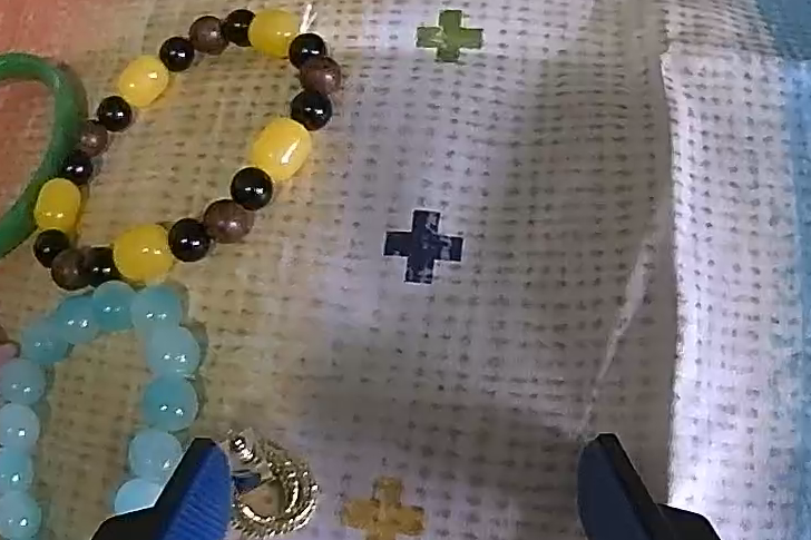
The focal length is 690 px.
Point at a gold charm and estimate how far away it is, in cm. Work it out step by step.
Position in the image: (253, 455)
Opposite edges: (269, 440), (277, 535)
Size in the image = sqrt((277 - 269)**2 + (535 - 440)**2) = 95 px
Actual size ~ 1.9 cm
Distance from the camera = focal length * actual size / size in the image = 690 * 1.9 / 95 = 13.8 cm
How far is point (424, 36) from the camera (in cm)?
16.5
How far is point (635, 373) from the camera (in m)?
0.125
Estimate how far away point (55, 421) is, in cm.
13.9
